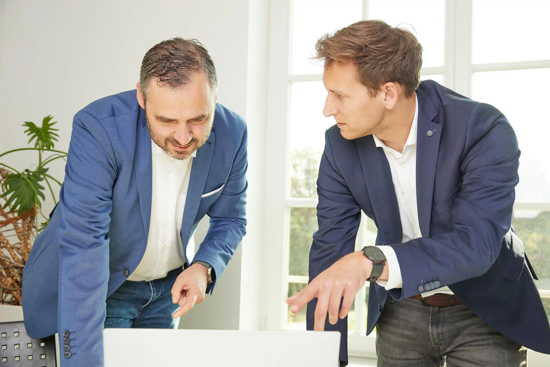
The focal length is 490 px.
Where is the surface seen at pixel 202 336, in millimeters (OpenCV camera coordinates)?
(-116, 246, 788)

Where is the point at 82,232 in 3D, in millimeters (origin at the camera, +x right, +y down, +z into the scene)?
(-573, 147, 1457)

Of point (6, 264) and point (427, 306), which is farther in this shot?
point (6, 264)

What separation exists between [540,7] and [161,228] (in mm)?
2027

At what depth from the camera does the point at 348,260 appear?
118 cm

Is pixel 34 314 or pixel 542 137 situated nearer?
pixel 34 314

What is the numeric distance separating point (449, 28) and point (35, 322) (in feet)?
7.20

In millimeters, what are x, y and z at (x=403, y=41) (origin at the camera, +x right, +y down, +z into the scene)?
(405, -450, 1547)

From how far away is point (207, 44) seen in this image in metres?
2.36

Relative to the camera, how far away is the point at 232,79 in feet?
7.61

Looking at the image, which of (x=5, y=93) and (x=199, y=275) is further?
(x=5, y=93)

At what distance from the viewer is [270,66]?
2619 millimetres

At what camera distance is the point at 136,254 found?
65.5 inches

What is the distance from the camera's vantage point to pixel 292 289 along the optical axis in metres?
2.58

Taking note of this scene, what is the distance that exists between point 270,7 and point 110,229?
61.6 inches

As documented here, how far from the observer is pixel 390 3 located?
8.21 ft

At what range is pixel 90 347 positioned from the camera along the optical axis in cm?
139

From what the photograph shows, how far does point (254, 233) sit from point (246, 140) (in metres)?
0.70

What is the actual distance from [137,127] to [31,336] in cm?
78

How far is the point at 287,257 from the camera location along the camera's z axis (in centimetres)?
258

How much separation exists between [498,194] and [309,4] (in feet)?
5.59
